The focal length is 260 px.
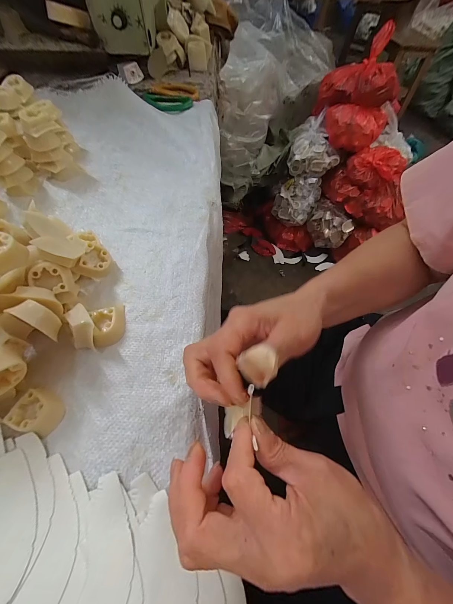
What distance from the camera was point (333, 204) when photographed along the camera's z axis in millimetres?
1124

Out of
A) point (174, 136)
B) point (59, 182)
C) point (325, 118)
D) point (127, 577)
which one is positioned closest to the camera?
point (127, 577)

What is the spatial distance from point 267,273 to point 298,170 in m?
0.455

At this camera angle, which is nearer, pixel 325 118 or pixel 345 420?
pixel 345 420

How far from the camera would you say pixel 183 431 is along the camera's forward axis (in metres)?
0.228

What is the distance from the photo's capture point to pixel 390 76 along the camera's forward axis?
93.7cm

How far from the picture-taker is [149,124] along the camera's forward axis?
437mm

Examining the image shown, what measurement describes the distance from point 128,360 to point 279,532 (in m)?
0.191

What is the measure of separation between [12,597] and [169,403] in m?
0.153

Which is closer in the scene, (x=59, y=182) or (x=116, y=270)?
(x=116, y=270)

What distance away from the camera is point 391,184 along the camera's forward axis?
1.019m

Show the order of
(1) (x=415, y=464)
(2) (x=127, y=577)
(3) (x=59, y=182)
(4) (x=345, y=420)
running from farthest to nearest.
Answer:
(3) (x=59, y=182), (4) (x=345, y=420), (1) (x=415, y=464), (2) (x=127, y=577)

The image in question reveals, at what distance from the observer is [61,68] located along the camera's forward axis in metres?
0.559

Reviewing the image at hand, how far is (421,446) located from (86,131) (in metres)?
0.627

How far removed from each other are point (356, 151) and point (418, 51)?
3.760 feet

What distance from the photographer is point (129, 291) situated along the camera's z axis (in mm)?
298

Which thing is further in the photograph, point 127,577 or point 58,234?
point 58,234

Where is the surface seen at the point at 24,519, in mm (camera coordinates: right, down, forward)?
(-151, 163, 192)

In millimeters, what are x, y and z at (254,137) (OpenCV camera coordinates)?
(111, -648, 1011)

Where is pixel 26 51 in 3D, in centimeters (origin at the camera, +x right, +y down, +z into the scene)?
(-40.9, -51.2, 52.3)

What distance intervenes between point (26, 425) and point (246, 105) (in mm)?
1101

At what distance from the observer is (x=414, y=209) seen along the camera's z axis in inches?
10.02

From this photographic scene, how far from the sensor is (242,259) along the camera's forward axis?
1.209m
